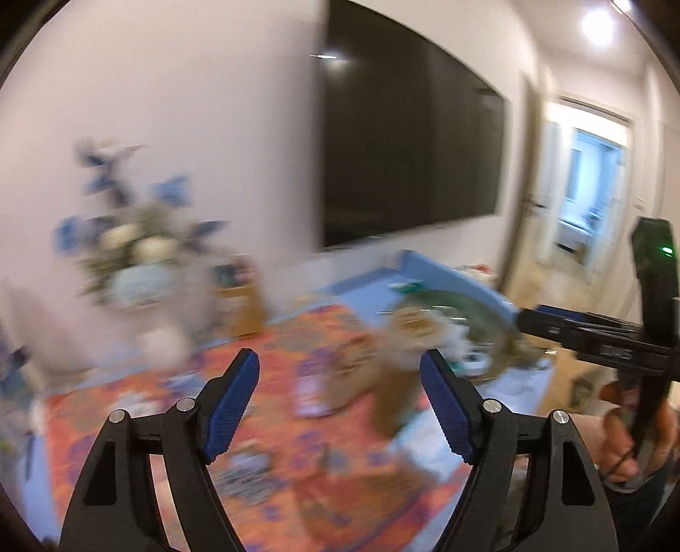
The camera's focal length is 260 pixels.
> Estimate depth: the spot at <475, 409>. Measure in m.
0.070 meters
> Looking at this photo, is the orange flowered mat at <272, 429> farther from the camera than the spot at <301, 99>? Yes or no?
no
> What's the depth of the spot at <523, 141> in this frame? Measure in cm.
118.9 centimeters
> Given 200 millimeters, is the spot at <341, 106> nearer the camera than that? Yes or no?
no
